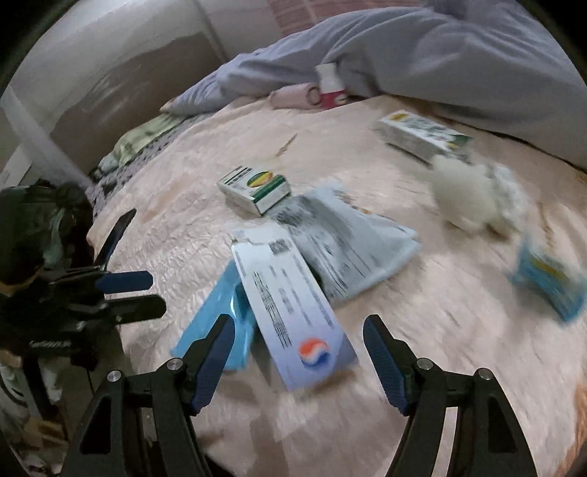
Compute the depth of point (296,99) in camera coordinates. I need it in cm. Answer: 41.0 cm.
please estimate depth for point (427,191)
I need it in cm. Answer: 19.7 cm.
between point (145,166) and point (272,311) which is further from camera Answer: Point (145,166).
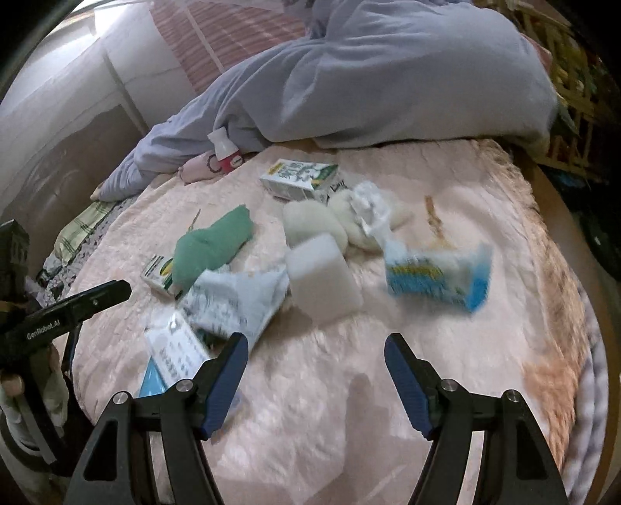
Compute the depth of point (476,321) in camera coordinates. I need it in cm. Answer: 12.8 cm.
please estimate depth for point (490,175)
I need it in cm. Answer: 17.5 cm.
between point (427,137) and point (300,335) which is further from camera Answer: Point (427,137).
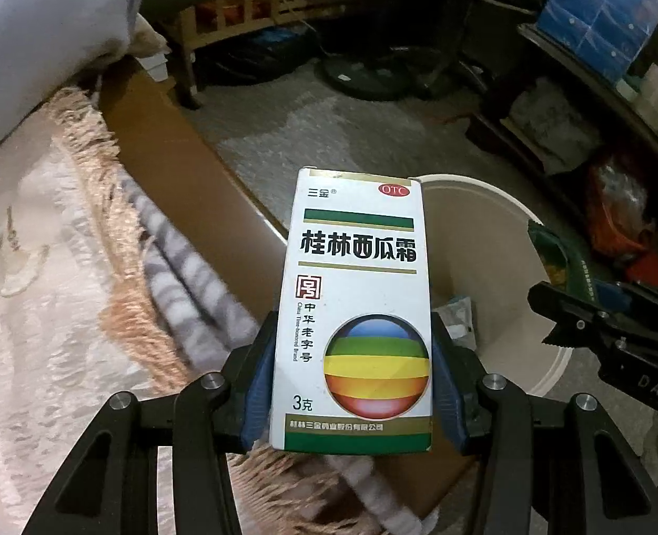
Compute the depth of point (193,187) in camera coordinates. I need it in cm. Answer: 20.8 cm.
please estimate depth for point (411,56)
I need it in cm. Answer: 103.3 cm.
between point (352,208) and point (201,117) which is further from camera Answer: Point (201,117).
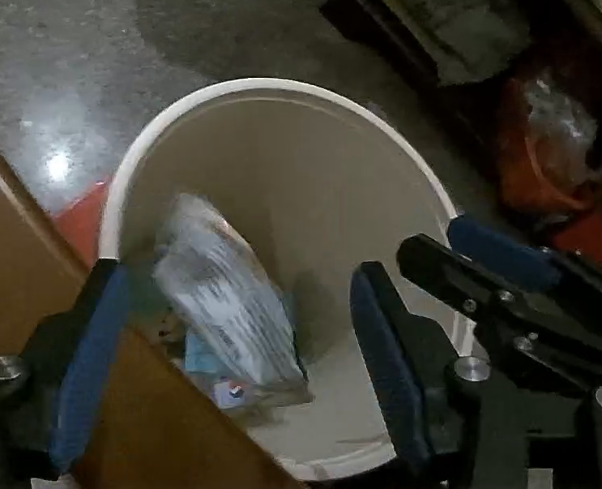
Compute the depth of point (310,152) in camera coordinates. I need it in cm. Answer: 40.5 cm.
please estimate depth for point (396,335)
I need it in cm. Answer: 9.6 cm.
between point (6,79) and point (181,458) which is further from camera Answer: Point (6,79).
